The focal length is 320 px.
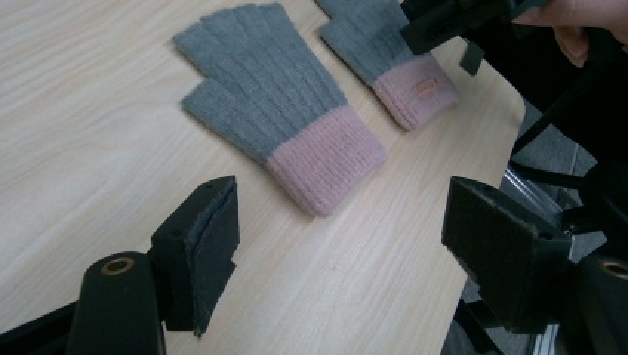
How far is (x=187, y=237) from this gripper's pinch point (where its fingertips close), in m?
0.058

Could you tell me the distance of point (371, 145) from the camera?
0.227 m

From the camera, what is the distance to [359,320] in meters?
0.201

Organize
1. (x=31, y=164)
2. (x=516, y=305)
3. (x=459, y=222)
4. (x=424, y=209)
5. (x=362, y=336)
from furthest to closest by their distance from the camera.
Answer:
(x=424, y=209) → (x=362, y=336) → (x=31, y=164) → (x=459, y=222) → (x=516, y=305)

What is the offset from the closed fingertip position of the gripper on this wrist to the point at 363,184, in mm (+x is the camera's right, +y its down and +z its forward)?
(27, -3, 123)

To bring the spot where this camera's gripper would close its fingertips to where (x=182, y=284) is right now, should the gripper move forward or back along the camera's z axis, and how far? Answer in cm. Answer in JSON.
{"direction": "back", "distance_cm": 4.4}

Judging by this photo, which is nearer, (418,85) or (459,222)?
(459,222)

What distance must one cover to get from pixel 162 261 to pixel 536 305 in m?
0.082

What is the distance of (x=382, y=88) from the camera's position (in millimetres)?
259

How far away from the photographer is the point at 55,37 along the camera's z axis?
7.44 inches

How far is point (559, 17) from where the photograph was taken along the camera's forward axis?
0.216 meters

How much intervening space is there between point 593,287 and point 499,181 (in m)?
0.266

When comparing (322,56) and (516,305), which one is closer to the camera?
(516,305)

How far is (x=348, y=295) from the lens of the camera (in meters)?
0.204

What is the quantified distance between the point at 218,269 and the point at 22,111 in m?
0.168

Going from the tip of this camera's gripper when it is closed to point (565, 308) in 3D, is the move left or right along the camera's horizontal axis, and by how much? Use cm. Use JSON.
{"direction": "right", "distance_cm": 4.2}

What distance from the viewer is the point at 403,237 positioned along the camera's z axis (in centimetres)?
23.4

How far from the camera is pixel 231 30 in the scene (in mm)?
227

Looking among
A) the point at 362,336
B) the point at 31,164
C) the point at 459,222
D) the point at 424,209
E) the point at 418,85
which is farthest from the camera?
the point at 418,85

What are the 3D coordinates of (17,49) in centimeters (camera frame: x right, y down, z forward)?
(-16.7, -7.2, 17.9)

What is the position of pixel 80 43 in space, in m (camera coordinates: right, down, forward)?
(-0.142, -0.082, 0.194)

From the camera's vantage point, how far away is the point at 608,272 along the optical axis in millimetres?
60

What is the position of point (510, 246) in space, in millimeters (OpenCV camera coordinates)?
(45, 16, 74)

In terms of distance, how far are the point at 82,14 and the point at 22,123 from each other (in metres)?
0.081

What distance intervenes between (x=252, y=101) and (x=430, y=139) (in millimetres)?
157

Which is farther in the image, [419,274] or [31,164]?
[419,274]

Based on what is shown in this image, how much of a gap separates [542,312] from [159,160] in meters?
0.189
